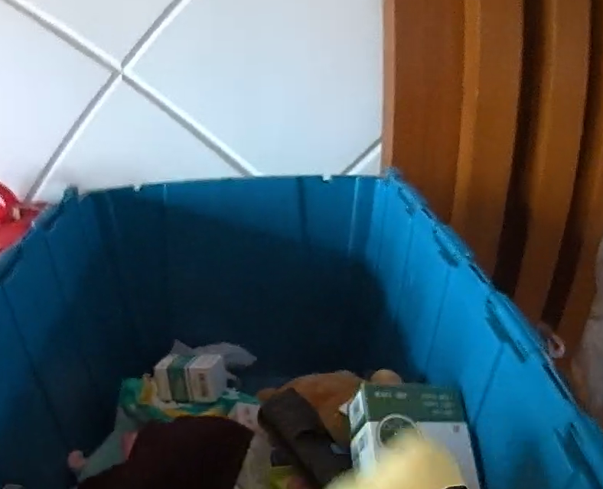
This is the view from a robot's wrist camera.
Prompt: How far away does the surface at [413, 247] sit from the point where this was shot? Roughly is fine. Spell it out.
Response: four hundred forty-one millimetres

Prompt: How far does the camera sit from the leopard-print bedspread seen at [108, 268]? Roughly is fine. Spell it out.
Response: not in the image

